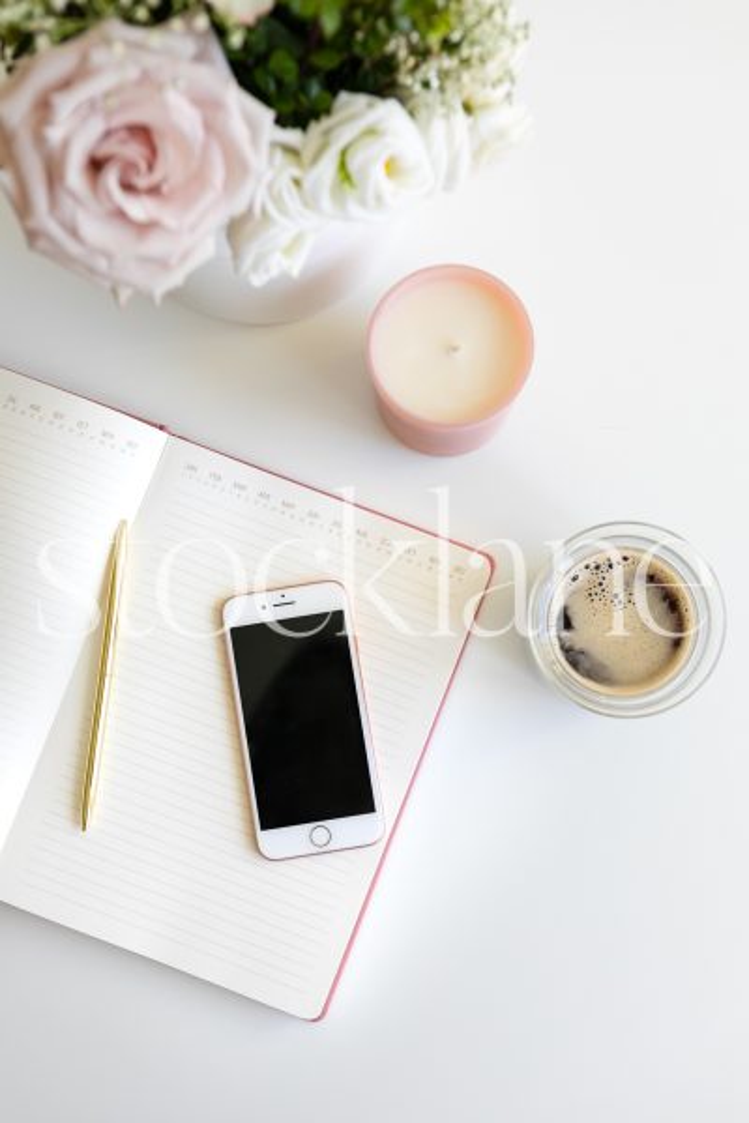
Input: please estimate depth for the gold pen
Use centimeters. Round it.
Output: 87 cm
Input: Tell me the distance between the white ceramic vase at x=287, y=292 and the candle in ceramic holder at x=448, y=356. Use centimeters. Round it.
Output: 8 cm
Input: What depth does the camera see the glass cup at? Use centimeters. Round it.
Output: 86 cm
